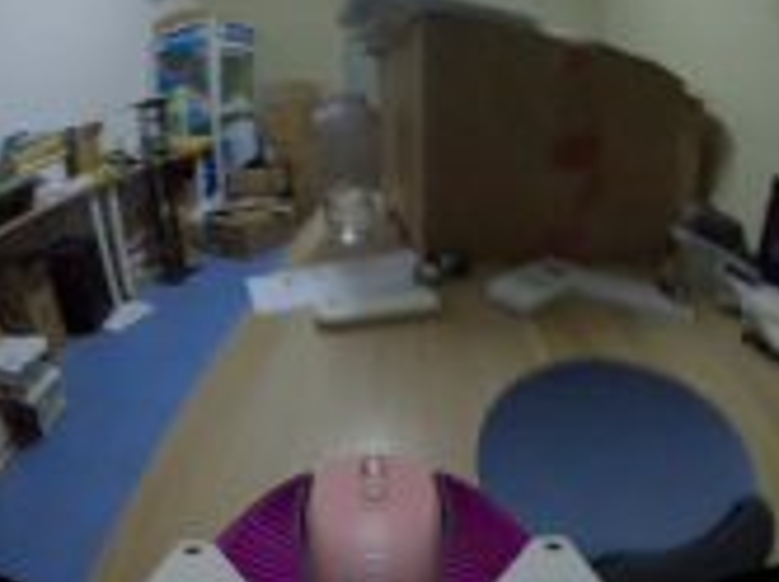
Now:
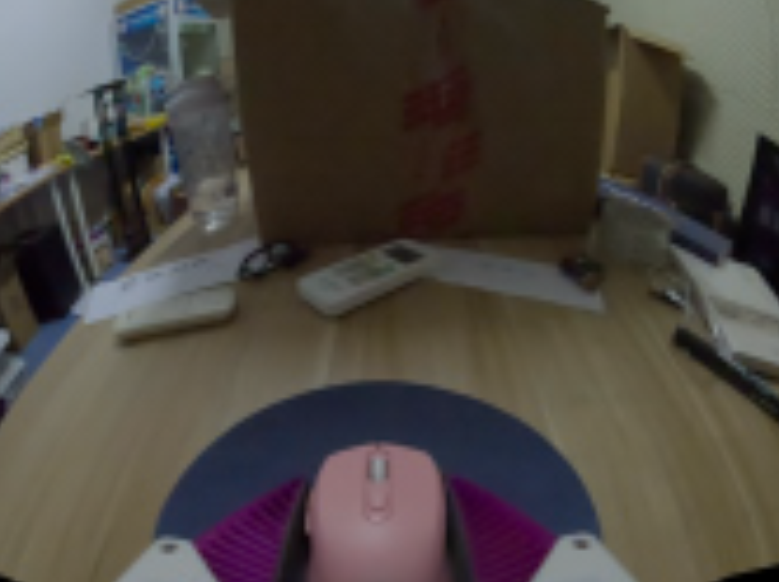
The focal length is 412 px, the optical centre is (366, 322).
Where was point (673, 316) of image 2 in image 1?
[737, 323]
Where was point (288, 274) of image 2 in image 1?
[463, 282]
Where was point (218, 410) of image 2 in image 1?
[475, 382]
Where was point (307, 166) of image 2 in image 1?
[475, 190]
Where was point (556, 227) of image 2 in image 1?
[643, 257]
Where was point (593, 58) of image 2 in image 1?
[675, 123]
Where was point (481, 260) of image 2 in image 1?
[603, 280]
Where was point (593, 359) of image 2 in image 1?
[701, 347]
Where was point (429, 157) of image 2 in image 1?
[566, 194]
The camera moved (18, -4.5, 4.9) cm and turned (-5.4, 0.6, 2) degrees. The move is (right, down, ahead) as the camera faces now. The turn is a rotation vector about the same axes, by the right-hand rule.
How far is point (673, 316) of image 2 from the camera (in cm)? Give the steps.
Same point in image 1: (737, 323)
Lens distortion: too large to triangulate
Depth ≈ 32.2 cm
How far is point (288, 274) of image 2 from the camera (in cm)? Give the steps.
Same point in image 1: (463, 282)
Lens distortion: small
Corrected for the turn = (463, 282) rotated by (5.4, -0.6, -2) degrees = (458, 239)
Shift in x = 458 - 288 = 170 px
Pixels from centre = 458 - 366 = 92 px
Depth = (focal length * move right - pixels from centre * move ahead) / shift = (412 * 18 - 92 * 4.9) / 170 = (7416 - 450.8) / 170 = 6965.2 / 170 = 41.0 cm
